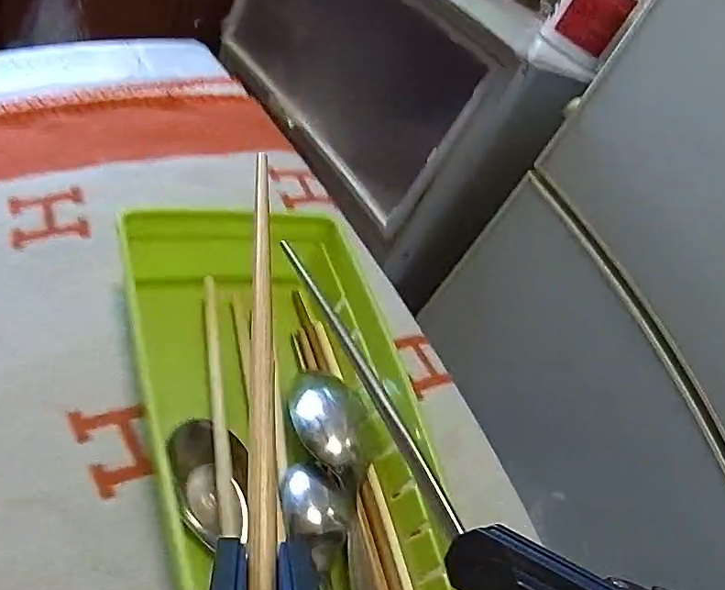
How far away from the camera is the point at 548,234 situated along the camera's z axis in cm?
61.1

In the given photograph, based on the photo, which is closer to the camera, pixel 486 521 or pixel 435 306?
pixel 486 521

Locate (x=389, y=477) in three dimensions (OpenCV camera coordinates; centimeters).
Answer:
(1.4, 8.4, 25.3)

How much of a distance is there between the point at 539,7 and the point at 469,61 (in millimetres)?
273

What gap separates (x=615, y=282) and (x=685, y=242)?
3.65 inches

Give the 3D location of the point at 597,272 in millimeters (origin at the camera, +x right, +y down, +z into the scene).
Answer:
(252, -34, 571)

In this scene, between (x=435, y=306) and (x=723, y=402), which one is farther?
(x=435, y=306)

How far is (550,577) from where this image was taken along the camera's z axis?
12.9 cm

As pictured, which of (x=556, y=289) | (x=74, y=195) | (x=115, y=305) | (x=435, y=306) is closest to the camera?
(x=115, y=305)

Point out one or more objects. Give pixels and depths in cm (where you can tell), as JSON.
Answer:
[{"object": "wooden chopstick", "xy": [263, 362]}, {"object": "green utensil tray", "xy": [153, 252], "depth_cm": 27.1}]

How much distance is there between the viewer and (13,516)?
181 mm

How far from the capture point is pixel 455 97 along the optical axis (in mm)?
655

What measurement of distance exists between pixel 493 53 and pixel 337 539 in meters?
0.55

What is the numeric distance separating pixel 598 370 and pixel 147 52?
0.55m

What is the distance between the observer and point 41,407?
8.54 inches

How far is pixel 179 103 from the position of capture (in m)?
0.41

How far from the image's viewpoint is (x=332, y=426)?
25.4 centimetres

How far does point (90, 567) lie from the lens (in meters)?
0.18
